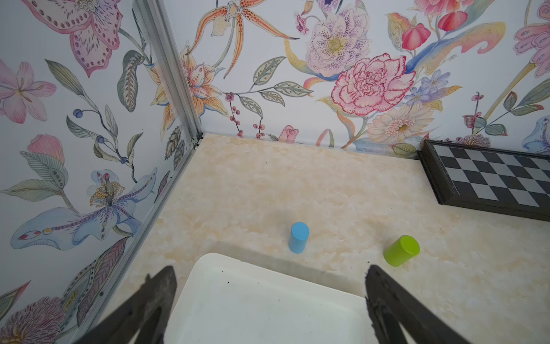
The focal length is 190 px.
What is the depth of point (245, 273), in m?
0.315
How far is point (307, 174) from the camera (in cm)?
46.1
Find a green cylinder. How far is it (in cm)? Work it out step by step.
Location: (404, 248)
Endpoints: (386, 260), (416, 241)
Size in pixels = √((416 - 386)² + (260 - 241)²) = 36 px
Actual size ≈ 5.9 cm
Depth = focal length · actual size / size in pixels = 190 · 5.9 / 36 = 31.1 cm
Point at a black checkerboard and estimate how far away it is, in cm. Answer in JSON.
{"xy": [495, 181], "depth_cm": 40.9}
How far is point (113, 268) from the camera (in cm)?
36.9
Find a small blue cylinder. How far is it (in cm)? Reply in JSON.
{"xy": [300, 230], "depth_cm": 31.2}
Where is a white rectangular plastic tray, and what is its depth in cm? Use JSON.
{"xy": [243, 304], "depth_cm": 29.4}
